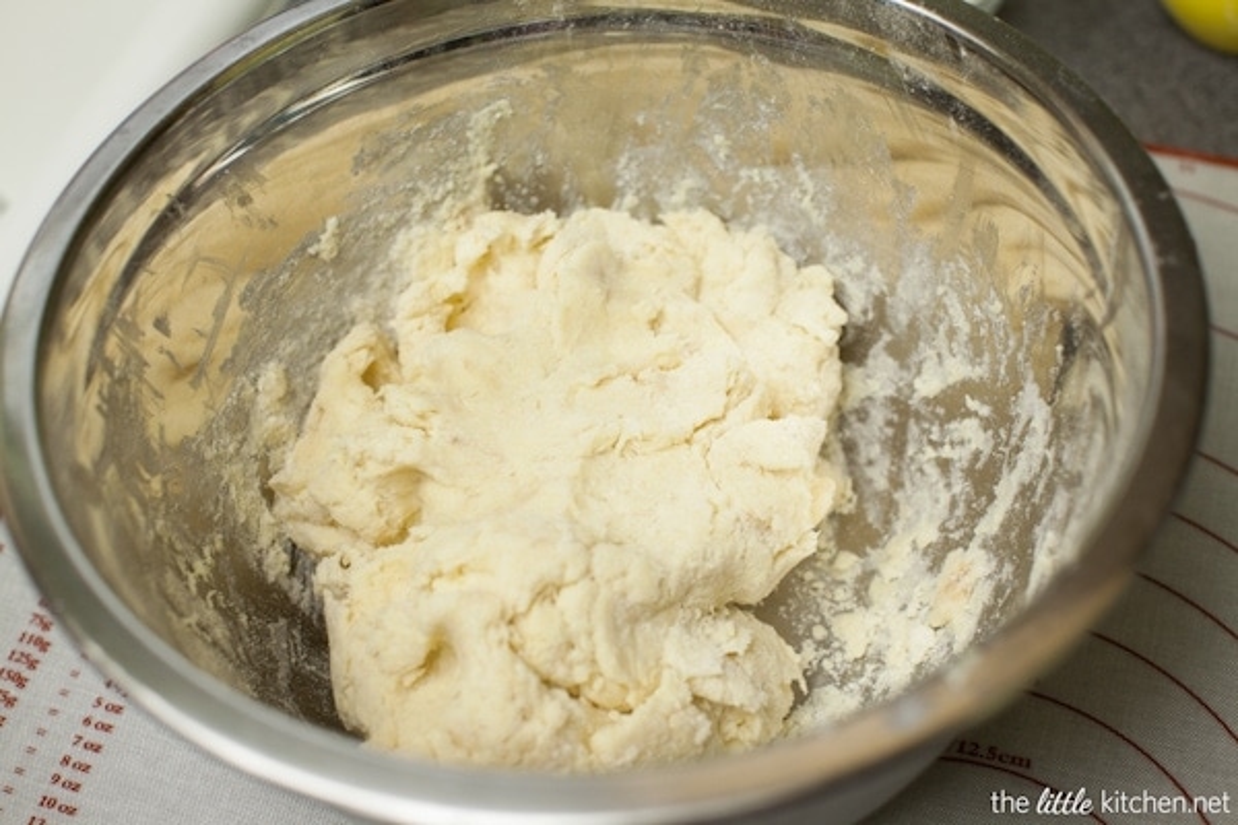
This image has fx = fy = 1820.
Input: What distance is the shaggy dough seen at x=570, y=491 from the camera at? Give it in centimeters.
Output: 42.4
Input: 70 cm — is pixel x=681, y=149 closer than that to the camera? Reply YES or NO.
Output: YES.
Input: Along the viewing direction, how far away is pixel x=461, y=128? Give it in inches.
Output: 18.4
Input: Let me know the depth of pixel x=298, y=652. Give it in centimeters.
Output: 44.0
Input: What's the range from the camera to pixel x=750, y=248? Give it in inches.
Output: 18.6
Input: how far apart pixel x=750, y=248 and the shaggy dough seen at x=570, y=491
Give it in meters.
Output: 0.091
